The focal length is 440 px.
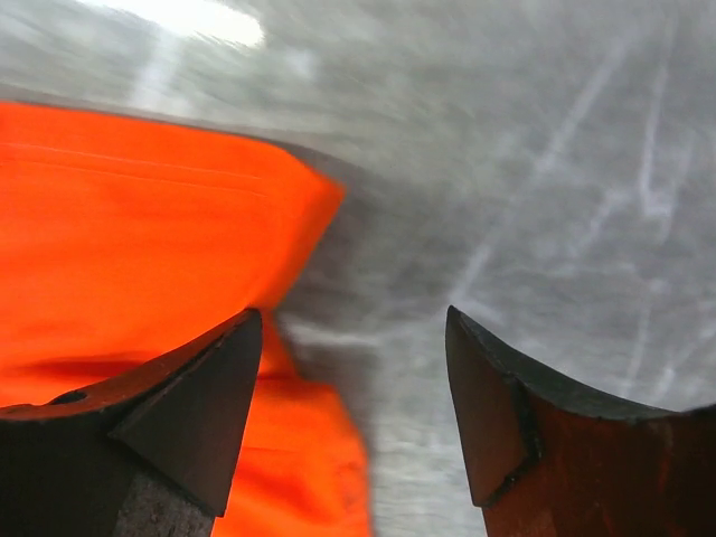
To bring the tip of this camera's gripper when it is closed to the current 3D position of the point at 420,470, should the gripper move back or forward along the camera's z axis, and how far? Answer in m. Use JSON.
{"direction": "forward", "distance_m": 0.049}

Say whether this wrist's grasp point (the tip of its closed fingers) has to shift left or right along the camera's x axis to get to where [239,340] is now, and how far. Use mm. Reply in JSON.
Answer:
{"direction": "left", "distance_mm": 31}

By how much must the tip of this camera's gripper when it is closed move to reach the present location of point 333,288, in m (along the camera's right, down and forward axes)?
(-0.006, -0.011, 0.008)

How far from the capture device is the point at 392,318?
0.162 meters

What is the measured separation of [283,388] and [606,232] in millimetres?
131

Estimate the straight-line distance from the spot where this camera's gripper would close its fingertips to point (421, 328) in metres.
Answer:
0.030

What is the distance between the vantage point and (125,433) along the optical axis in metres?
0.067

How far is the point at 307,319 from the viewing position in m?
0.163

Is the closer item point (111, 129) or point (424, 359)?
point (111, 129)

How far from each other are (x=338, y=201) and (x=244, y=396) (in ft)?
0.218

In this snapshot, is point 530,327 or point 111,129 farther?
point 530,327

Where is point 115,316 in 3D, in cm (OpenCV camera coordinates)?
(-9.3, 1.9, 16.2)

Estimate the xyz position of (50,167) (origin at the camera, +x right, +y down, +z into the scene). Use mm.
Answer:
(-99, -31, 137)

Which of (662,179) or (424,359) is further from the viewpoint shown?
(424,359)

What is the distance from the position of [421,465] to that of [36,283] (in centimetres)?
17.1

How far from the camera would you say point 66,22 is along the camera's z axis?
12.1cm

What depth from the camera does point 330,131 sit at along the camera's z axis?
13.3cm

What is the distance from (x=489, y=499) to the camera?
95mm

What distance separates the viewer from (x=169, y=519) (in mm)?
84

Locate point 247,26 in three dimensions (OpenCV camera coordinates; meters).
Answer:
(-0.033, -0.066, 0.120)

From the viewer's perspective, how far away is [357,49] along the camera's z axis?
122 millimetres

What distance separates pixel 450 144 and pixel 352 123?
0.099 ft

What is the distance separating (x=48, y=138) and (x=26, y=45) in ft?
0.083

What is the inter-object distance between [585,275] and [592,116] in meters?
0.054

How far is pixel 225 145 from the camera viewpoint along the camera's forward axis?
13.4 centimetres
